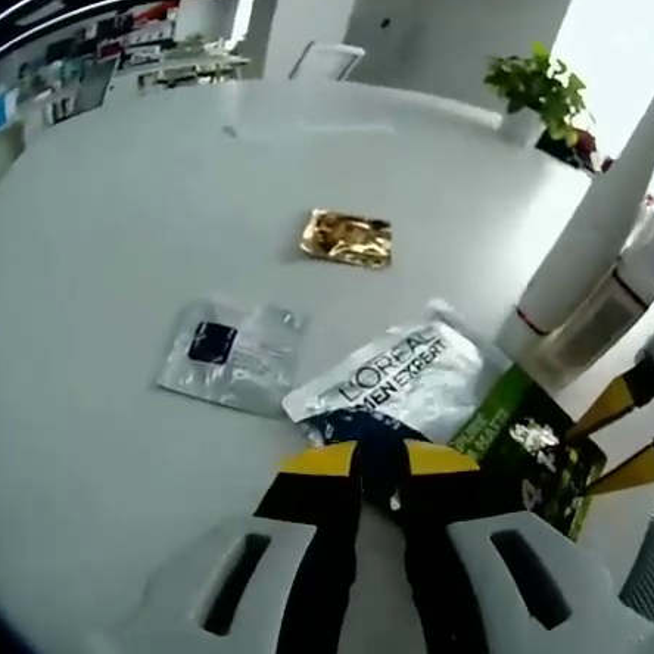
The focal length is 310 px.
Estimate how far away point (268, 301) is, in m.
0.168
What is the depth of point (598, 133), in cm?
147.5
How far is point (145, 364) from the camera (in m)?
0.122
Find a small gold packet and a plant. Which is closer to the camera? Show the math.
Small gold packet: pixel (354, 240), depth ≈ 22.0 cm
Plant: pixel (539, 83), depth ≈ 64.3 cm
Compare the depths: 22.0 < 64.3
Answer: small gold packet
